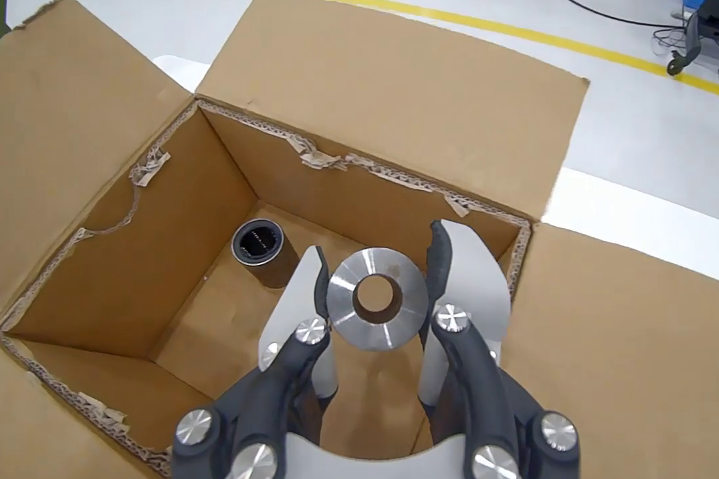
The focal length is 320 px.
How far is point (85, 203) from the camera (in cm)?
22.2
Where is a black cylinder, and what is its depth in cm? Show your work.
Pixel: (270, 258)
Edges: (249, 270), (284, 233)
Size in the image = √((284 - 249)² + (270 - 233)²) = 51 px
Physical size ≈ 4.6 cm
Distance from the camera = focal length × physical size / size in the image = 320 × 4.6 / 51 = 28.9 cm
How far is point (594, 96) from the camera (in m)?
1.386
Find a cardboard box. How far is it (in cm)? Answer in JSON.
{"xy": [354, 126], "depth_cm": 24.1}
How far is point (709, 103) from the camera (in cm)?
137.2
